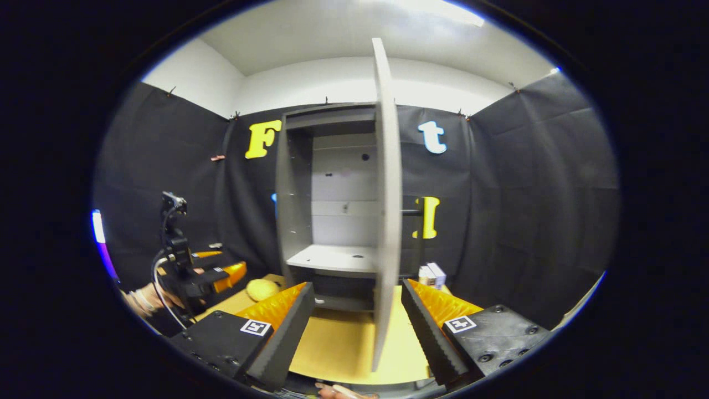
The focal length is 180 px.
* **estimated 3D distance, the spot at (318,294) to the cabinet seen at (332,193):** 502 mm
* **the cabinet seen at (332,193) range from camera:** 793 mm
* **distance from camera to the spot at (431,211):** 987 mm
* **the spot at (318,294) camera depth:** 628 mm
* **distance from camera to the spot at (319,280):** 748 mm
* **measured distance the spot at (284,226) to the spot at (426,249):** 828 mm
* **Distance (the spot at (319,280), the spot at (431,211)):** 747 mm
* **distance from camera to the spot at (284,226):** 575 mm
